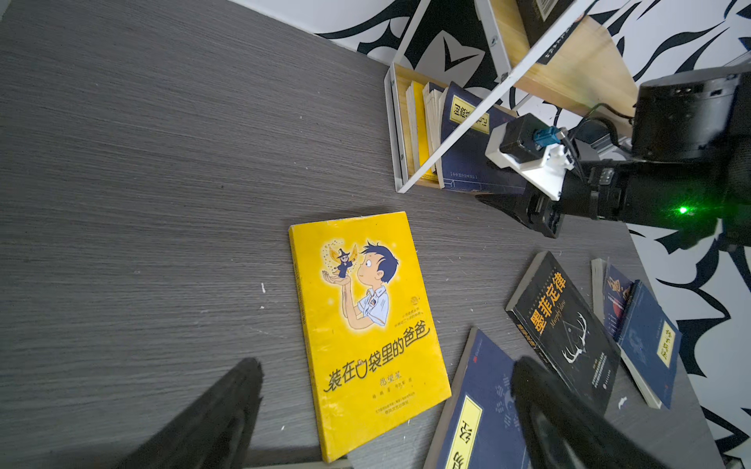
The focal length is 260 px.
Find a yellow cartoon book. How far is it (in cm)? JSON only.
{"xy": [376, 365], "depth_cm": 27.8}
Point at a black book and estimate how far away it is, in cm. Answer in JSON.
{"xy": [548, 310], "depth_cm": 42.2}
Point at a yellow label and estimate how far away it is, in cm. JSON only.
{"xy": [465, 434], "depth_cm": 30.0}
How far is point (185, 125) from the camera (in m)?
0.287
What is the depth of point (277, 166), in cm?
31.8
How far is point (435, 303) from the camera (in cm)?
35.3
